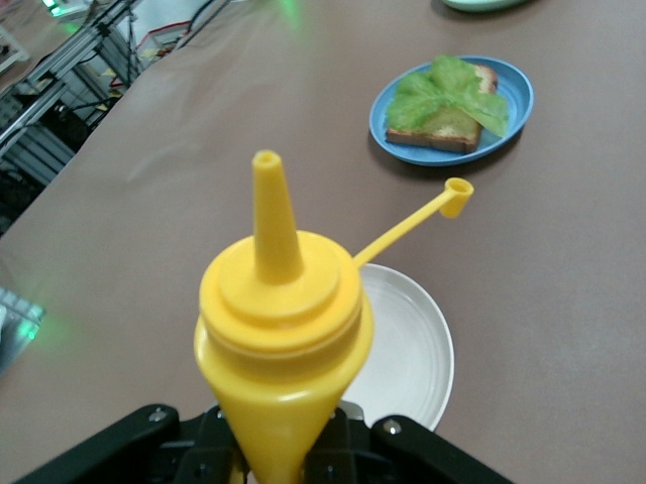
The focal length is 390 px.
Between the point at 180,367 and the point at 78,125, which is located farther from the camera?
the point at 78,125

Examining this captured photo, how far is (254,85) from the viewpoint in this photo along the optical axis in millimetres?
714

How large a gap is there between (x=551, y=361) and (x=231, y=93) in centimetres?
66.1

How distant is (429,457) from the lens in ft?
0.316

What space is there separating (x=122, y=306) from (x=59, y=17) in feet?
4.872

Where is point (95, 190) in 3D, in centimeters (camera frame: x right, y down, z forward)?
(-41.5, -9.7, 70.0)

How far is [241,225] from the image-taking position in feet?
1.735

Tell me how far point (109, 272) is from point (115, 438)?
53.1 cm

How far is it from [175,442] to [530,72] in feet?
1.917

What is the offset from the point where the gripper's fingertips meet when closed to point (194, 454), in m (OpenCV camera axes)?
(-0.020, -0.009, -0.071)

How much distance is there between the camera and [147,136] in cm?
73.9

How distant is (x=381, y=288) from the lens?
39.4cm

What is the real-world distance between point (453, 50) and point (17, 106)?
1388mm

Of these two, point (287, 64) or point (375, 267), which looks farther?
point (287, 64)

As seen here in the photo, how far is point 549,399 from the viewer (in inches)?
12.15

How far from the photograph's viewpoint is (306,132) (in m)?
0.592

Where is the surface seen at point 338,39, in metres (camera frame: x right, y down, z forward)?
(0.024, -0.373, 0.709)

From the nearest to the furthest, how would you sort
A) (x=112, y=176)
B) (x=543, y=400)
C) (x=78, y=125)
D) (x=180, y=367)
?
(x=543, y=400)
(x=180, y=367)
(x=112, y=176)
(x=78, y=125)

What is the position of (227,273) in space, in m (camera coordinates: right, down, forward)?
(-0.023, 0.007, 0.090)

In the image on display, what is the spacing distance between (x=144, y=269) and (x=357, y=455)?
512mm

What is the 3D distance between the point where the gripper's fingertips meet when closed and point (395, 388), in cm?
20.8

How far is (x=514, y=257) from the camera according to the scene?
0.382m

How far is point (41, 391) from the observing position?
1.591 feet

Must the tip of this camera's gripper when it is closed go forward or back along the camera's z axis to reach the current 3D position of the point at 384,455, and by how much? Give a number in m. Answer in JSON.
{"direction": "back", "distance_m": 0.059}

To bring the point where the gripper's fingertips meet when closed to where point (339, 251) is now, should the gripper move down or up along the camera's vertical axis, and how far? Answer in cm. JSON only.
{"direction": "up", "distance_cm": 5.8}

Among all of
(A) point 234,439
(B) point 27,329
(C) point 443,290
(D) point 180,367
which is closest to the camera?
(A) point 234,439

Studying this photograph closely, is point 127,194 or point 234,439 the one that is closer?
point 234,439
